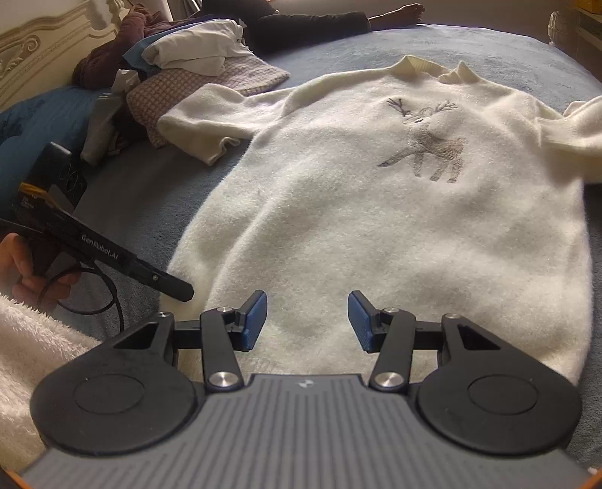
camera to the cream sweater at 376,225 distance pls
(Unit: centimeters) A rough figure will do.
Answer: I'd say 26 centimeters.
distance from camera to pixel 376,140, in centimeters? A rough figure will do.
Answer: Roughly 33 centimeters from the viewpoint.
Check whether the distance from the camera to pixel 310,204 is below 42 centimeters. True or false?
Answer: true
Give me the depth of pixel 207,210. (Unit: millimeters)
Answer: The depth is 315 millimeters.
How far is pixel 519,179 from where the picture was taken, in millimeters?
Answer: It's 242 millimeters away.
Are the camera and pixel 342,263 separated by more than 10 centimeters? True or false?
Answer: true
